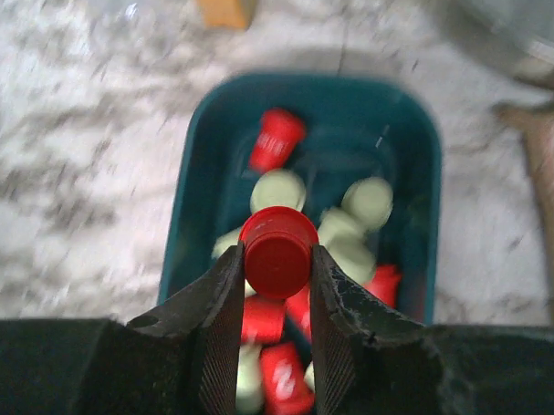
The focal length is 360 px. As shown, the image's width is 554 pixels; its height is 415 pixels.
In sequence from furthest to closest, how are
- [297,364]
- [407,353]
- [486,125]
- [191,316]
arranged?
[486,125] > [297,364] > [191,316] > [407,353]

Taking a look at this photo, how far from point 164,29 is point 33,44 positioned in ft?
0.424

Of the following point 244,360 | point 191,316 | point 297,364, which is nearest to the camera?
point 191,316

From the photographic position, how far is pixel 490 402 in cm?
2.9

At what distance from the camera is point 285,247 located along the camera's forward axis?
0.413 feet

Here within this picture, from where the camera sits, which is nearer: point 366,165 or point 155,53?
point 366,165

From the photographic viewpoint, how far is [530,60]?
227 mm

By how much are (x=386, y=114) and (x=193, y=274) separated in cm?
17.9

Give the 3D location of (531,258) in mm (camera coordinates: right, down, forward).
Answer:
(192, 39, 263)

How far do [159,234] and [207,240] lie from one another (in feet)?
0.168

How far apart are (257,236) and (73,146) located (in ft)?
0.873

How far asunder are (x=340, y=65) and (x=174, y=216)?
0.628 feet

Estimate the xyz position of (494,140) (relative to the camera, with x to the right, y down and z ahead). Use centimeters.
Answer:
(17.3, -5.4, 28.1)

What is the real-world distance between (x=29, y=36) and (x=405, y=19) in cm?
34.9

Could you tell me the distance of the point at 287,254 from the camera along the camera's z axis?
0.126 m

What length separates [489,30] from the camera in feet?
0.747

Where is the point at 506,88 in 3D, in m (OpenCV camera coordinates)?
(0.187, -0.097, 0.288)

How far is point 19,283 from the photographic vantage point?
0.992ft

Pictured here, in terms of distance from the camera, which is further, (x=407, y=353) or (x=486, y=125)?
(x=486, y=125)

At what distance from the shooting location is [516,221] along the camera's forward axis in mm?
269

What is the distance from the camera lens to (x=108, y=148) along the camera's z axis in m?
0.316

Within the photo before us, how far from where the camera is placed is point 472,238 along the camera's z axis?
270 mm
